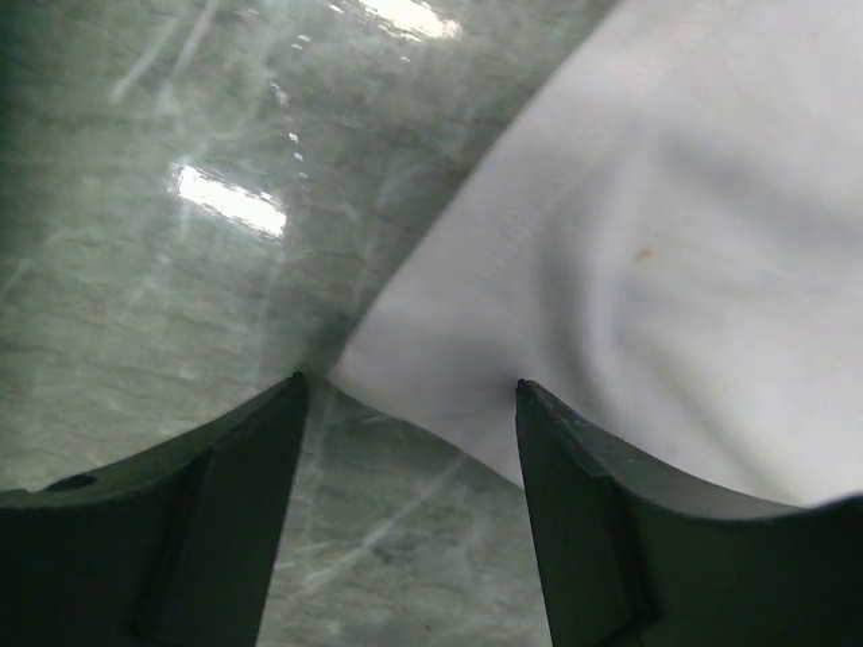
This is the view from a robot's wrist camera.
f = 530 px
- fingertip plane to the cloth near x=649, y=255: 2 cm
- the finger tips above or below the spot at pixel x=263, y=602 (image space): above
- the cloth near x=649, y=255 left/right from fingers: right: 6 cm
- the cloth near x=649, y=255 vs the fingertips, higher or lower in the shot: higher
